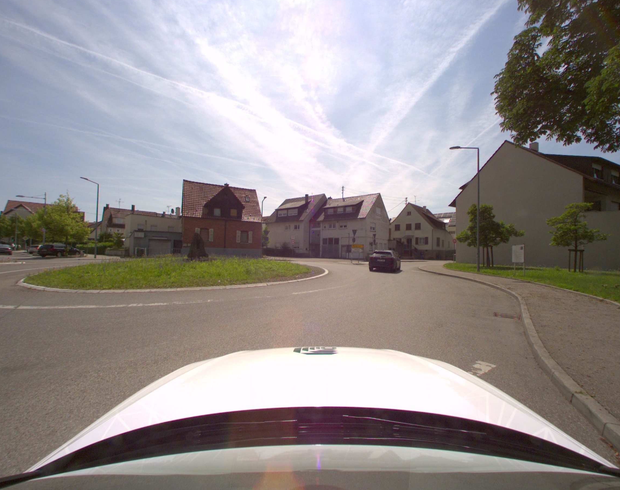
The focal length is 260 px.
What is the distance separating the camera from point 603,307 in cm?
641

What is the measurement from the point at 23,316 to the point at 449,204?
107 ft

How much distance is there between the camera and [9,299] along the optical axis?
24.5 ft

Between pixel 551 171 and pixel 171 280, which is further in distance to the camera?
pixel 551 171

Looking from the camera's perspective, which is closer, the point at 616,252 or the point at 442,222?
the point at 616,252

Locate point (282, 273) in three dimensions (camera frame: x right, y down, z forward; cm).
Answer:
(-126, 132, 1210)

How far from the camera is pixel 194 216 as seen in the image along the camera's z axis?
30.8 meters

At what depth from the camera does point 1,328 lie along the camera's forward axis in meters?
4.87

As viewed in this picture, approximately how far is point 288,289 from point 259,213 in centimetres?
2793

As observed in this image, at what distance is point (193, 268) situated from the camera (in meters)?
12.3

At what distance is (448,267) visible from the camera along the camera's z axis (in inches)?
837

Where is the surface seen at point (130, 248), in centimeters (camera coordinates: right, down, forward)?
(-2152, 41, 3164)

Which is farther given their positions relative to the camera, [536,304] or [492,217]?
[492,217]

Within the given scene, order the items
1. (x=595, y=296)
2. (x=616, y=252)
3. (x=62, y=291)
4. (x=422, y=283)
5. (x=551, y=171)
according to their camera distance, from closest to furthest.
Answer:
(x=595, y=296)
(x=62, y=291)
(x=422, y=283)
(x=616, y=252)
(x=551, y=171)

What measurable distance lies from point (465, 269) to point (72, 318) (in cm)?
2027

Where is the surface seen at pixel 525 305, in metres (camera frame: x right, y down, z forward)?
(5.60, 1.55, 6.79)

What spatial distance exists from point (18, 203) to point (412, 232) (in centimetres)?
11200

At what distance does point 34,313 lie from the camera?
6038mm

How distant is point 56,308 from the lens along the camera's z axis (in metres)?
6.41

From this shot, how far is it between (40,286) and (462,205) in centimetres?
3238

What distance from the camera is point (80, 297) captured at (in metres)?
7.54

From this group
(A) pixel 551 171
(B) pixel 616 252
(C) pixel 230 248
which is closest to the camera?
(B) pixel 616 252

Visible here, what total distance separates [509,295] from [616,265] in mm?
16437
